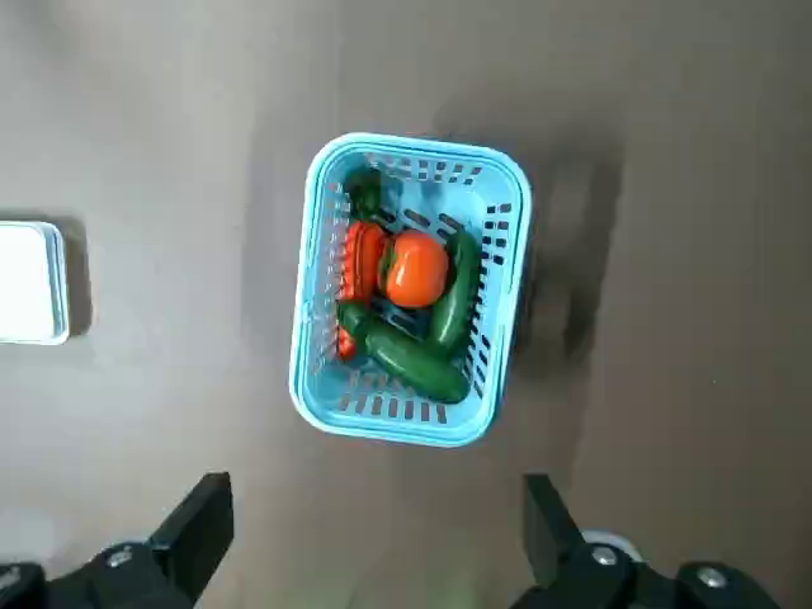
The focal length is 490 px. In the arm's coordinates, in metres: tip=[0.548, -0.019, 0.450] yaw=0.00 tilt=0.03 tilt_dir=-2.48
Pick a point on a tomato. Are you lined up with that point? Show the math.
Tomato: at (414, 272)
Spot straight below the gripper: (410, 309)
Offset right in the picture ≈ 0.006 m
Offset up in the picture ≈ 0.041 m
Picture right, in the arm's axes = (cos(yaw), sin(yaw)) = (cos(0.00), sin(0.00)) = (1.000, 0.000)
Picture up, in the arm's axes = (-sin(yaw), cos(yaw)) = (0.000, 1.000)
Move = offset right × picture right + offset up × picture up = 0.006 × (1.000, 0.000) + 0.041 × (0.000, 1.000) = (0.006, 0.041) m
New position = tip + move = (0.548, -0.019) + (0.006, 0.041) = (0.554, 0.022) m
Length of the move = √(0.006² + 0.041²) = 0.041 m
Lined up (within 0.02 m)? 0.041 ≥ 0.02, so no
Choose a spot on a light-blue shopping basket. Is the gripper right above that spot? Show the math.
Light-blue shopping basket: at (419, 150)
Spot straight below the gripper: (410, 309)
Offset right in the picture ≈ 0.012 m
Offset up in the picture ≈ 0.152 m
Picture right, in the arm's axes = (cos(yaw), sin(yaw)) = (cos(0.00), sin(0.00)) = (1.000, 0.000)
Picture up, in the arm's axes = (-sin(yaw), cos(yaw)) = (0.000, 1.000)
Move = offset right × picture right + offset up × picture up = 0.012 × (1.000, 0.000) + 0.152 × (0.000, 1.000) = (0.012, 0.152) m
New position = tip + move = (0.548, -0.019) + (0.012, 0.152) = (0.560, 0.133) m
Length of the move = √(0.012² + 0.152²) = 0.152 m
Lined up (within 0.02 m)? 0.152 ≥ 0.02, so no
